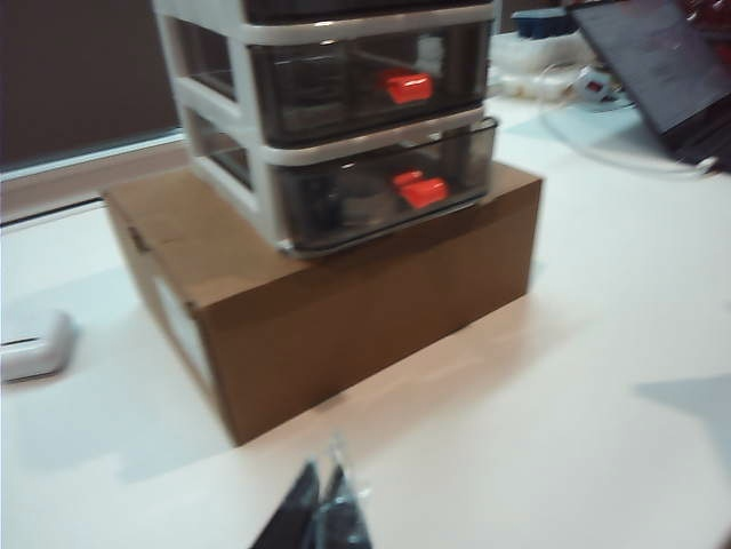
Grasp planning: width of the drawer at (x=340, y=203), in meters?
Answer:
0.040 meters
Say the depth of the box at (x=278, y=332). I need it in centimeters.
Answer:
26.1 centimeters
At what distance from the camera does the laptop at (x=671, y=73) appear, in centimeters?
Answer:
65.6 centimeters
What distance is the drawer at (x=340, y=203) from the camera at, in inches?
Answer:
10.0 inches
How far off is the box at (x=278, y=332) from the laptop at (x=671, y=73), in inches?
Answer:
25.3 inches
